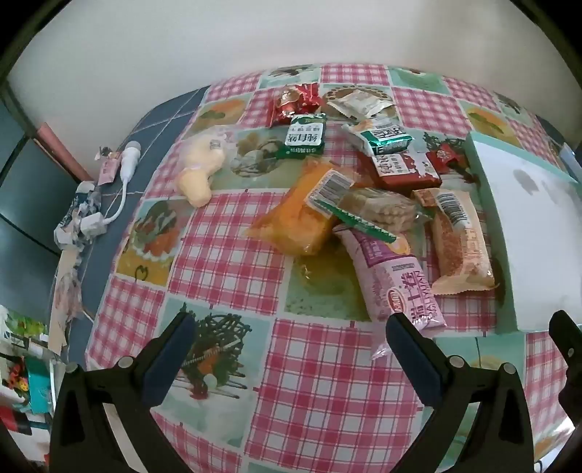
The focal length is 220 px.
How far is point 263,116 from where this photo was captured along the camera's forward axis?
29.9 cm

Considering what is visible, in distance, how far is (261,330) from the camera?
0.171 metres

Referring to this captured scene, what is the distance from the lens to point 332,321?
162mm

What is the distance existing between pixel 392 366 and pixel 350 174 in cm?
17.0

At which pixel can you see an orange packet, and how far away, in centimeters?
(298, 215), 16.3 centimeters

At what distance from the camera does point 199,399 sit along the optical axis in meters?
0.150

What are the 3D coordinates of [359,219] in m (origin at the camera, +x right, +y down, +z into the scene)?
(0.045, -0.020, 0.141)

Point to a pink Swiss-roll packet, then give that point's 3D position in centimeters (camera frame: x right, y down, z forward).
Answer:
[397, 277], at (6.8, 1.7, 12.9)

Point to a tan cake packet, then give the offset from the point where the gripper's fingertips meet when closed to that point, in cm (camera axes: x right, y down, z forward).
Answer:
(462,240), offset (12.4, -4.1, -0.5)

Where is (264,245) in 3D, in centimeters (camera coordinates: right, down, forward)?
(-2.4, -0.4, 20.3)

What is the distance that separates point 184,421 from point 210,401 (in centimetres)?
4.0

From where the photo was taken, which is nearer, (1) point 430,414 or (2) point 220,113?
(1) point 430,414

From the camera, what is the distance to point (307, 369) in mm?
150

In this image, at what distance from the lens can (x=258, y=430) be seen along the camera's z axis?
0.428ft

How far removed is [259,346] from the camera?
16.5cm

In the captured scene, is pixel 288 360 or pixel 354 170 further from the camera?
pixel 354 170

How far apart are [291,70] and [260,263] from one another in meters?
0.385

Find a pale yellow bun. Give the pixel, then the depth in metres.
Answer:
[198,171], 0.224 metres

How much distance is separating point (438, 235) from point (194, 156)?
26.6 centimetres

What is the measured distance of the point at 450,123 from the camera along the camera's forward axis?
22.4 cm
